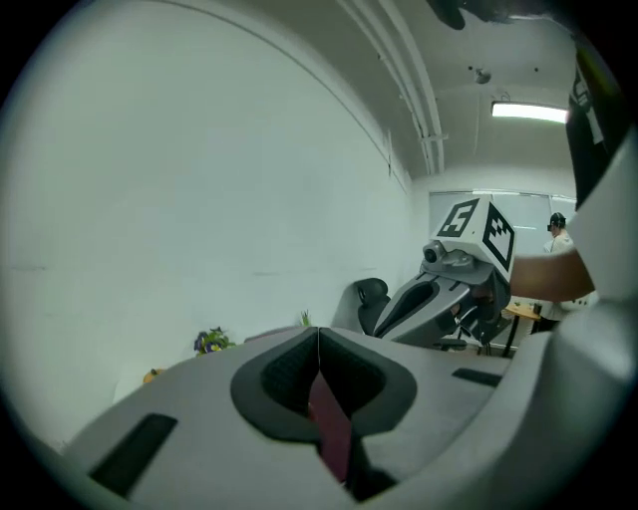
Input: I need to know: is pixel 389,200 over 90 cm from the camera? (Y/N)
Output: Y.
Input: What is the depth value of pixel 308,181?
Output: 61.6 cm.
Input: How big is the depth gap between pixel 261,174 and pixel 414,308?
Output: 29.3 cm.
